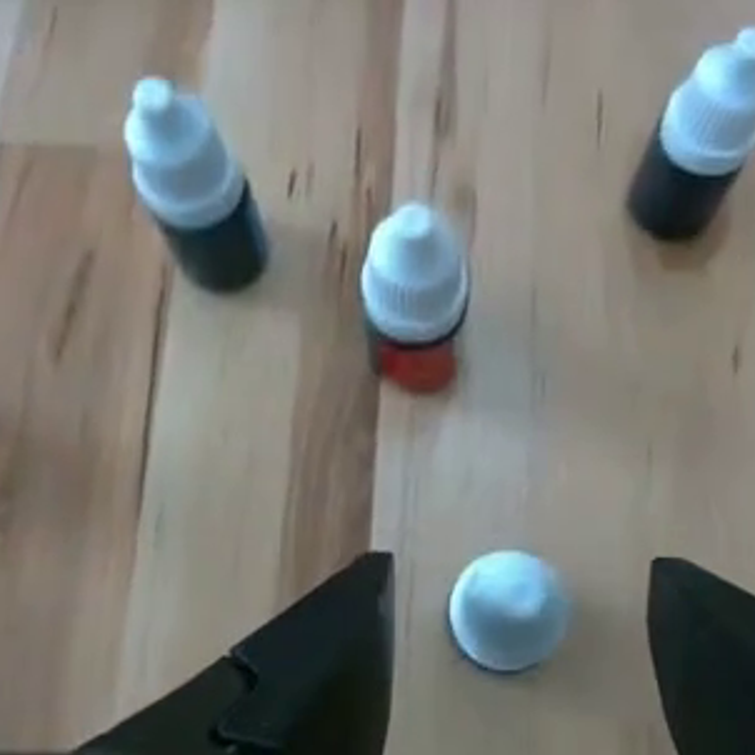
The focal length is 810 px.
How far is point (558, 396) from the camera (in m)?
0.165
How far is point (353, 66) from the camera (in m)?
0.185
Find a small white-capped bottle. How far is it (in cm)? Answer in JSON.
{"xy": [416, 261], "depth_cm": 12.4}
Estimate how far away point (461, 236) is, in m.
0.174
